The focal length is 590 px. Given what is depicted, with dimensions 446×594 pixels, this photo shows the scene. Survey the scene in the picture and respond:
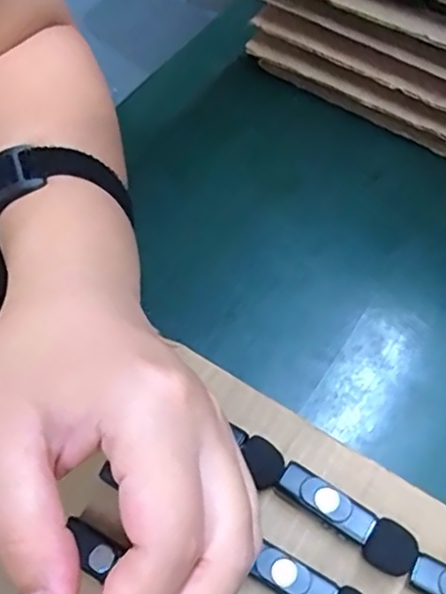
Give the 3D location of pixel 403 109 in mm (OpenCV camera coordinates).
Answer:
(112, -116, 355)

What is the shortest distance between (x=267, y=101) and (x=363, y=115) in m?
0.065

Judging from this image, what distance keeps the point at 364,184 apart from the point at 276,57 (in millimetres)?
107

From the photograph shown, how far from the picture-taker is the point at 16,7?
0.313m

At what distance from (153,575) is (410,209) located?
0.262m

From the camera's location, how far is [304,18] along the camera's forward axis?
1.168 feet

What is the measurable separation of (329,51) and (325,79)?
0.019m

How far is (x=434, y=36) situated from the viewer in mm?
317

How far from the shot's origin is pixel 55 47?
32.6 centimetres

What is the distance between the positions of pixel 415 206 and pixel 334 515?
0.191 m

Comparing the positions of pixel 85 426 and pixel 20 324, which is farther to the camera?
pixel 20 324

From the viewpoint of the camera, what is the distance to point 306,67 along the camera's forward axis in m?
0.378

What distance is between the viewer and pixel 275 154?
37.1cm

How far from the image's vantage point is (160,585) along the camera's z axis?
0.153m

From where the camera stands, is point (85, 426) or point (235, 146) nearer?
point (85, 426)

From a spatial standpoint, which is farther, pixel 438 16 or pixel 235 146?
pixel 235 146

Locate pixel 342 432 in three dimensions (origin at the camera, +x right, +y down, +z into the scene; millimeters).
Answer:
(58, 66, 279)

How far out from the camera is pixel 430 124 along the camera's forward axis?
0.350 m

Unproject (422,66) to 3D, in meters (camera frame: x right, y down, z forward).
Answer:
(0.115, -0.132, 0.330)

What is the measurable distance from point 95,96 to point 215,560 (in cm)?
25.5

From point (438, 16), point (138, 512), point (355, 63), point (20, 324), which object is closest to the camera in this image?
point (138, 512)

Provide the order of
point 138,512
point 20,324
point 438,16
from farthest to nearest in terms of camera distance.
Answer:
point 438,16 → point 20,324 → point 138,512

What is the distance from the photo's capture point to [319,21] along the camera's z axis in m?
0.351
